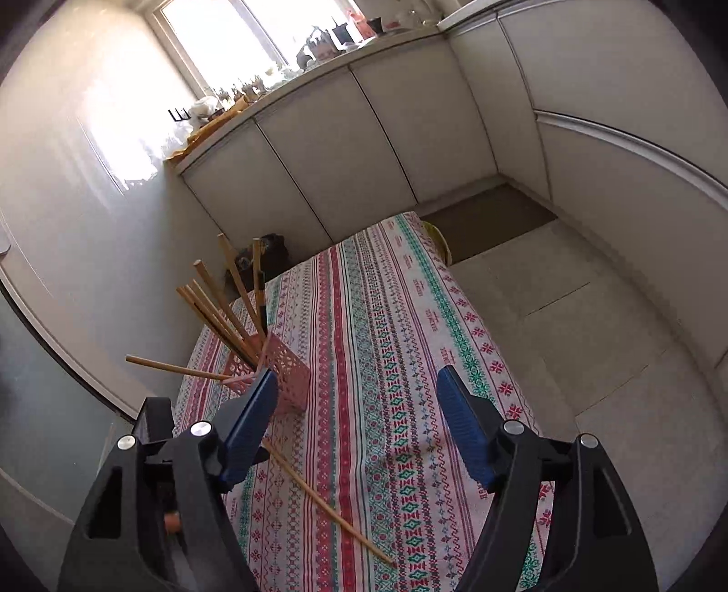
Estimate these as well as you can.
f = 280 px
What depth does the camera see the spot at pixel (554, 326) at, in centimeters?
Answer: 56.1cm.
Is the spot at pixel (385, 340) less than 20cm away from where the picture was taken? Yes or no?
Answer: No.
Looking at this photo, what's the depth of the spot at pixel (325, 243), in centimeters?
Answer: 120.6cm.
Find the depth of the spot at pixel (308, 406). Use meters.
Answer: 0.357m.
